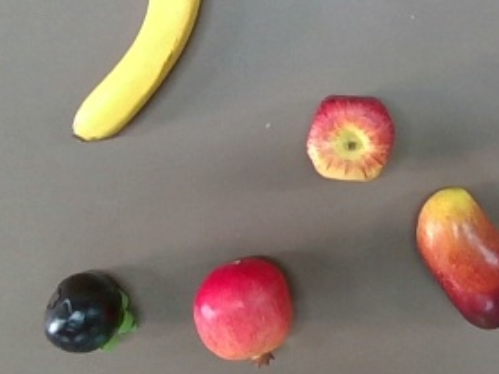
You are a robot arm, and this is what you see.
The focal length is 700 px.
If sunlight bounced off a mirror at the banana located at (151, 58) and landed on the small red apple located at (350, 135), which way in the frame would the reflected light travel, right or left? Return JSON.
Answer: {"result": "right"}
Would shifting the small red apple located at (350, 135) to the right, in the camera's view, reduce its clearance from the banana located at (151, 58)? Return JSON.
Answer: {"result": "no"}
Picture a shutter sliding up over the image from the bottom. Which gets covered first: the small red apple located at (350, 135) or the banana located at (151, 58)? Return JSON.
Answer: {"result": "the small red apple"}
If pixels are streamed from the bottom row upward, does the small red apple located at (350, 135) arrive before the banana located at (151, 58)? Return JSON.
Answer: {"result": "yes"}
